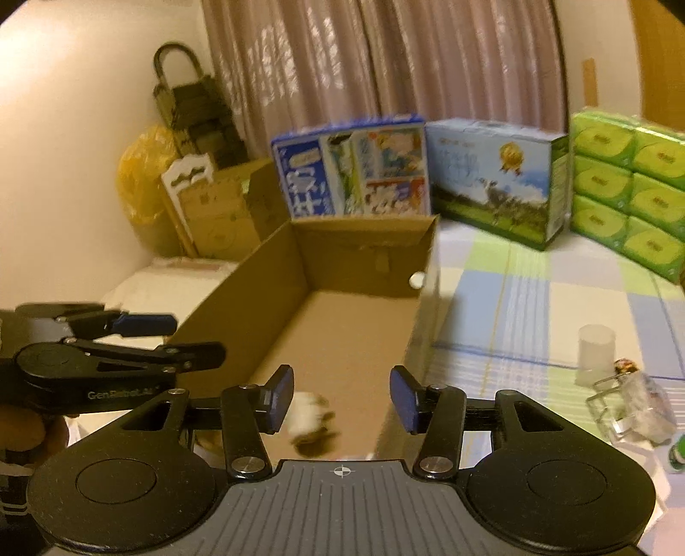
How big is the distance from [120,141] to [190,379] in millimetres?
1598

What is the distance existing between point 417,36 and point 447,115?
414 mm

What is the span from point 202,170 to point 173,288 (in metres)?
0.63

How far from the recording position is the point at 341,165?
21.57 inches

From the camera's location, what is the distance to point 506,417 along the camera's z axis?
0.07 meters

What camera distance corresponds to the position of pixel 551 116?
3.384 feet

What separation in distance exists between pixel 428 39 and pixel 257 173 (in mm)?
1001

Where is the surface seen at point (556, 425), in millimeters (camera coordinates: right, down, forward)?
(56, 34, 64)

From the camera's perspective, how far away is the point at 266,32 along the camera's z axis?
1.28 m

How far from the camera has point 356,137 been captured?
51.1cm

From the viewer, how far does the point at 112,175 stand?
48.32 inches

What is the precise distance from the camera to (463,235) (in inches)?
23.04

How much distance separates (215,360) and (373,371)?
214 millimetres

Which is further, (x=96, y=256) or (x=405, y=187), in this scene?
(x=96, y=256)

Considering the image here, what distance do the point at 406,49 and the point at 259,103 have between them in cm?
93.9

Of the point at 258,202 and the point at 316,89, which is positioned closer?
the point at 258,202

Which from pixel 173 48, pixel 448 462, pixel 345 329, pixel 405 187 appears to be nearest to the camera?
pixel 448 462

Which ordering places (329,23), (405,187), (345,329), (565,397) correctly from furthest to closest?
1. (329,23)
2. (405,187)
3. (345,329)
4. (565,397)

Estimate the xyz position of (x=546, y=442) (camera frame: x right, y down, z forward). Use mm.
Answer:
(47, 34, 57)

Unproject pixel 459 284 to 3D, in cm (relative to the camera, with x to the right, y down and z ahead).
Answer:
(18.2, -1.7, 46.8)

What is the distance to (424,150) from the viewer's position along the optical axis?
1.659ft

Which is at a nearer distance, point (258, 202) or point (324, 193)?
point (324, 193)

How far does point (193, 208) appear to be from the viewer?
4.136 ft
